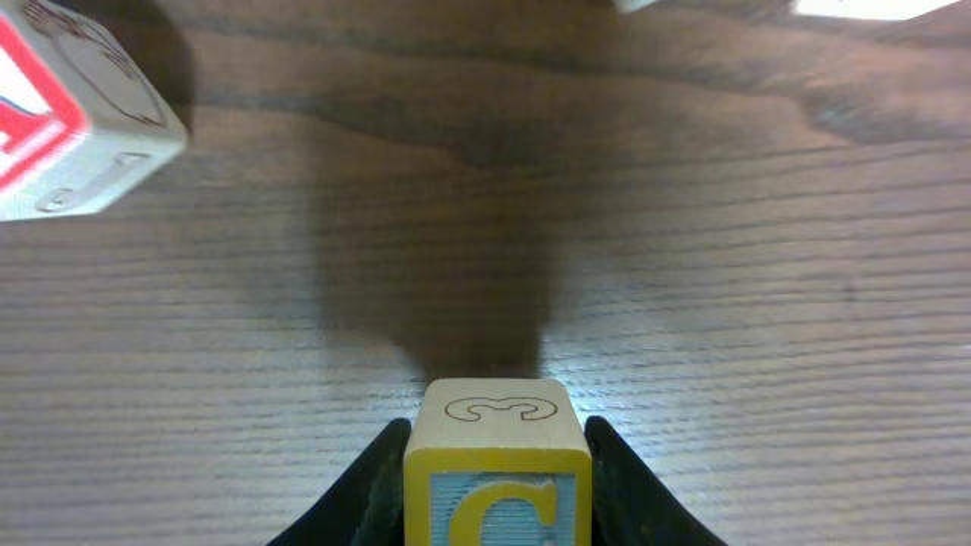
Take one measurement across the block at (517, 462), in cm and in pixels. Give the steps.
Actual size ≈ 2.8 cm
Endpoints: (404, 462), (590, 462)
Size in pixels = 590 - 404 = 186 px
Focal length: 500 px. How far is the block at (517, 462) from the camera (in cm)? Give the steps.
Depth = focal length × actual size / size in pixels = 500 × 2.8 / 186 = 7.5 cm
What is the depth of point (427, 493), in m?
0.07
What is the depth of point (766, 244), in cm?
11.8
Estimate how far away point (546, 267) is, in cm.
11.6
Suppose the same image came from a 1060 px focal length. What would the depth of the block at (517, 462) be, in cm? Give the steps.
Depth = focal length × actual size / size in pixels = 1060 × 2.8 / 186 = 16.0 cm
